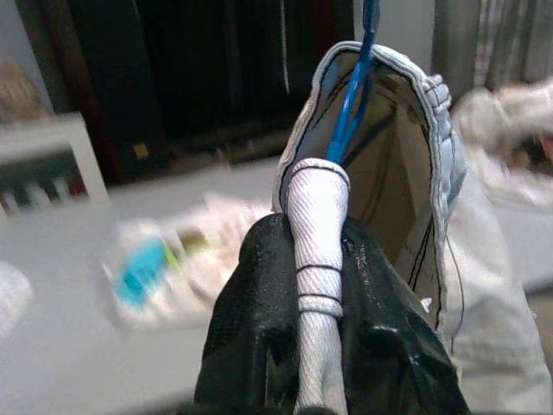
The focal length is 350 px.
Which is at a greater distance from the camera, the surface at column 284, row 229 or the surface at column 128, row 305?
the surface at column 128, row 305
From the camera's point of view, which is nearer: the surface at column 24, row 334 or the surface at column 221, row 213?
the surface at column 24, row 334
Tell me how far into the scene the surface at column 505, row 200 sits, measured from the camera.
53.5cm
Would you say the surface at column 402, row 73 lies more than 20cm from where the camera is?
no
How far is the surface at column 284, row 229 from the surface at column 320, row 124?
5.8cm
